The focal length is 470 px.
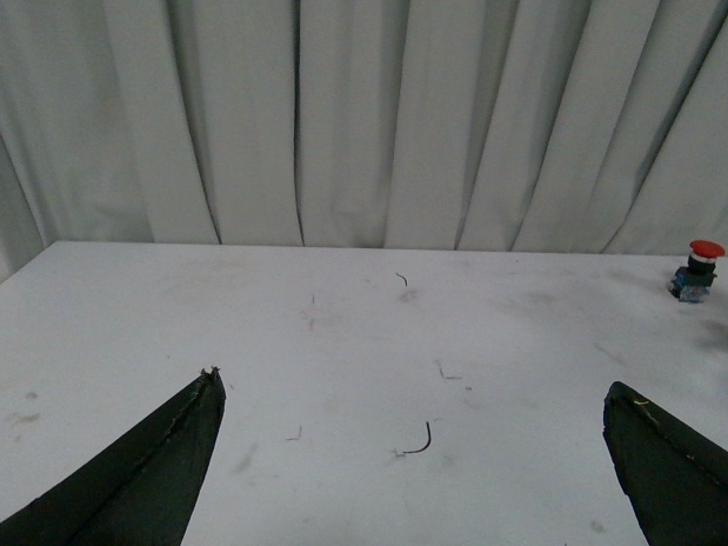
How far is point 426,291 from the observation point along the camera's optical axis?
2.000ft

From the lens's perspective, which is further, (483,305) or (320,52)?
(483,305)

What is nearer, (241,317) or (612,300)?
(241,317)

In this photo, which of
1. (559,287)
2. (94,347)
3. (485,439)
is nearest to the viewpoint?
(485,439)

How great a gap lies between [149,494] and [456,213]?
62.2 cm

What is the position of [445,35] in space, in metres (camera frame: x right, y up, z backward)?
(0.090, 0.263, -0.519)

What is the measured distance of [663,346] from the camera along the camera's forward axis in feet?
1.733

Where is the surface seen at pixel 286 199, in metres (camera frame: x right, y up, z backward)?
(-0.107, 0.101, -0.649)

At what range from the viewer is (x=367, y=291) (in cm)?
60.4

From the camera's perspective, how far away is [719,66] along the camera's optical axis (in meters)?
0.547

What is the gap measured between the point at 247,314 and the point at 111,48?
34.8 cm

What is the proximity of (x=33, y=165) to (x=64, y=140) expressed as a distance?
66mm

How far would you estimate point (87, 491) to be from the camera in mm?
65

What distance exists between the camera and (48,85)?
559 millimetres

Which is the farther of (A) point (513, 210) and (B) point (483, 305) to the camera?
(A) point (513, 210)

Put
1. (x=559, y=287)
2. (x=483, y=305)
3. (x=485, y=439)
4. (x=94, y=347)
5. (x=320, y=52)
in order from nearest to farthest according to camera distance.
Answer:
(x=485, y=439) < (x=94, y=347) < (x=320, y=52) < (x=483, y=305) < (x=559, y=287)

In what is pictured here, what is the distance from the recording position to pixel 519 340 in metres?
0.530

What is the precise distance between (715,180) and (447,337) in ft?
1.462

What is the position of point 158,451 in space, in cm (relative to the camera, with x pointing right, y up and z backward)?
(-3.3, -2.9, -7.4)

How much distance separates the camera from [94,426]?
404 millimetres

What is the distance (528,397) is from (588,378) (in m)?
0.076

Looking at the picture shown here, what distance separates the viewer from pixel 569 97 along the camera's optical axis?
557 millimetres

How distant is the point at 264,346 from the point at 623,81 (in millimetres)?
510
